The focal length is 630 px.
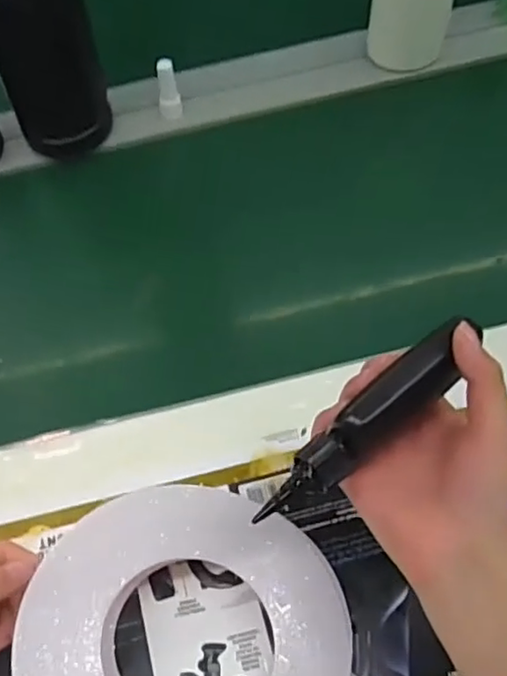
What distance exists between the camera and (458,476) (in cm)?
31.0

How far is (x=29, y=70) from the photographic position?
0.604 m

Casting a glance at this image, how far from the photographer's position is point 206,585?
39.8 centimetres

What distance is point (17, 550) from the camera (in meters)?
0.352

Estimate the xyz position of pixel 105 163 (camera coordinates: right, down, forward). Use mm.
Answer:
(-154, -167, 695)

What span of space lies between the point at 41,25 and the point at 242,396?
34.7 centimetres

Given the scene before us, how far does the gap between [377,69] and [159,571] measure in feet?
1.818

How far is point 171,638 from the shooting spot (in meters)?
0.377

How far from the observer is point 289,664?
0.350 metres

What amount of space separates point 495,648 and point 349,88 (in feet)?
1.919

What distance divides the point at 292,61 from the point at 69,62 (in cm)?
25.0

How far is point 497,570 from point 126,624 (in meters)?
0.232

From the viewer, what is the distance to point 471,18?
0.771 m

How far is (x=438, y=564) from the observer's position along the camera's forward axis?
0.305 meters

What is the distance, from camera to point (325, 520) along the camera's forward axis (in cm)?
42.3

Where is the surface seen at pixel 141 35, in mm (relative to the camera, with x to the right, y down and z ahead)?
(-197, -494, 1217)

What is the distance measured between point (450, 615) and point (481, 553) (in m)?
0.039

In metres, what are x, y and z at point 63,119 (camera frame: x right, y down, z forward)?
(-0.180, -0.194, 0.646)
